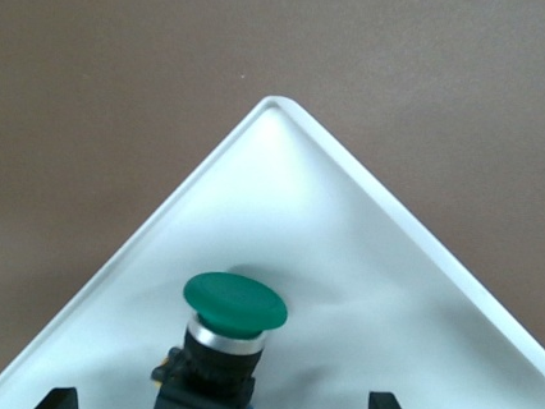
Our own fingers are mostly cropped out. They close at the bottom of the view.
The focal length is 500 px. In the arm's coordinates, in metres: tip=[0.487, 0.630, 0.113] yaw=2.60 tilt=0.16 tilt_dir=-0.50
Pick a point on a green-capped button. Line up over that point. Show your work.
Green-capped button: at (213, 390)
Where the gripper would land: (243, 369)
Gap right in the image ≈ -0.012 m
Gap up in the image ≈ -0.009 m
Image right, in the arm's axes = (cos(yaw), sin(yaw)) = (cos(2.60), sin(2.60)) = (-0.857, 0.516)
Image up, in the arm's axes = (-sin(yaw), cos(yaw)) = (-0.516, -0.857)
Move = gap right × image right + gap up × image up = -0.012 × (-0.857, 0.516) + (-0.009) × (-0.516, -0.857) = (0.015, 0.002) m
Target = tip + move = (0.487, 0.630) + (0.015, 0.002) = (0.502, 0.632) m
Distance to move = √(0.015² + 0.002²) = 0.015 m
Already lined up (within 0.02 m)? 0.015 < 0.02, so yes
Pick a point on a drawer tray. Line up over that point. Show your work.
Drawer tray: at (385, 286)
Where the gripper would land: (243, 369)
Gap right in the image ≈ 0.058 m
Gap up in the image ≈ 0.024 m
Image right, in the arm's axes = (cos(yaw), sin(yaw)) = (cos(2.60), sin(2.60)) = (-0.857, 0.516)
Image up, in the arm's axes = (-sin(yaw), cos(yaw)) = (-0.516, -0.857)
Move = gap right × image right + gap up × image up = 0.058 × (-0.857, 0.516) + 0.024 × (-0.516, -0.857) = (-0.062, 0.009) m
Target = tip + move = (0.487, 0.630) + (-0.062, 0.009) = (0.425, 0.639) m
Distance to move = √((-0.062)² + 0.009²) = 0.063 m
Already lined up (within 0.02 m)? 0.063 ≥ 0.02, so no
